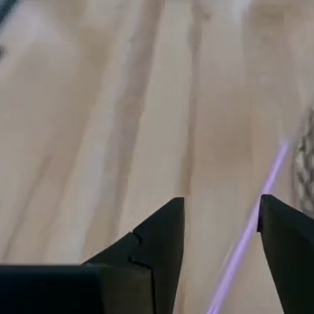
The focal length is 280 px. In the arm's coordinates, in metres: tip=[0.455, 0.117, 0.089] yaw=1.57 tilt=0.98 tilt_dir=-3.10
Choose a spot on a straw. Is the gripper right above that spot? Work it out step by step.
Straw: pixel (248, 230)
Where the gripper would land: (217, 266)
Error right in the image ≈ 0.022 m
Error up in the image ≈ 0.023 m
Image right, in the arm's axes = (cos(yaw), sin(yaw)) = (cos(1.57), sin(1.57)) = (0.001, 1.000)
Image up, in the arm's axes = (-sin(yaw), cos(yaw)) = (-1.000, 0.001)
Move = error right × image right + error up × image up = 0.022 × (0.001, 1.000) + 0.023 × (-1.000, 0.001) = (-0.023, 0.022) m
Target = tip + move = (0.455, 0.117) + (-0.023, 0.022) = (0.432, 0.139) m
Distance to move = √((-0.023)² + 0.022²) = 0.032 m
Lined up (within 0.02 m)? 0.032 ≥ 0.02, so no
